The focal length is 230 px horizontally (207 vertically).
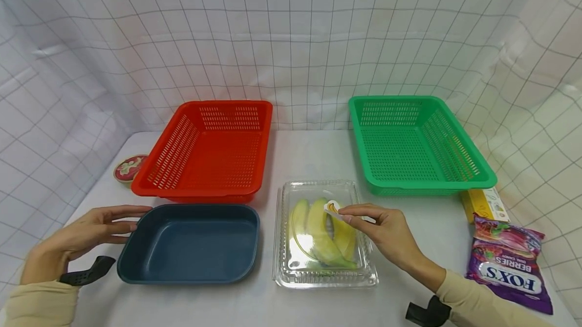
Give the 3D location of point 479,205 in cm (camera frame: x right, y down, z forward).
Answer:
(41.3, 10.3, 49.8)

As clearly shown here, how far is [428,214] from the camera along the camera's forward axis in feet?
1.730

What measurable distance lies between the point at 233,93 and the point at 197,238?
0.426 metres

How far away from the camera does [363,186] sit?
23.20 inches

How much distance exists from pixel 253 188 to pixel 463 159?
489 mm

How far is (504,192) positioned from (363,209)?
1.308 ft

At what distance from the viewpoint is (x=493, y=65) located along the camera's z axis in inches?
20.03

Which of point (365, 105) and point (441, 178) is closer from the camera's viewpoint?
point (441, 178)

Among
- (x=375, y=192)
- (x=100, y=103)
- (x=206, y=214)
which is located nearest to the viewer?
(x=206, y=214)

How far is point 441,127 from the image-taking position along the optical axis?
62.8 centimetres

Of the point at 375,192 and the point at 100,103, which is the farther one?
the point at 100,103

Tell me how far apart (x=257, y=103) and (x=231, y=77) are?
0.100 meters

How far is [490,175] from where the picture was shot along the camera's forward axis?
46.5 centimetres

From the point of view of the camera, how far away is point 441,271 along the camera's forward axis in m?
0.314

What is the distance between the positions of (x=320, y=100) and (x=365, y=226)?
44.0 cm

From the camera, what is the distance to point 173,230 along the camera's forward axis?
1.594ft

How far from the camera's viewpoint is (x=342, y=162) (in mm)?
635

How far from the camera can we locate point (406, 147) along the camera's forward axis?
669 mm

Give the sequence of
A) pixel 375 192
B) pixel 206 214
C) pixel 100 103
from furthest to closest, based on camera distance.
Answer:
pixel 100 103
pixel 375 192
pixel 206 214

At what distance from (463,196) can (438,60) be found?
374 millimetres

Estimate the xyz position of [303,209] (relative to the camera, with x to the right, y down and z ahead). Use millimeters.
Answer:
(26, 111, 503)

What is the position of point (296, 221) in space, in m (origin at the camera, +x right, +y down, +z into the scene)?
(0.012, 0.133, 0.486)

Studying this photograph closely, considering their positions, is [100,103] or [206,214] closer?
[206,214]
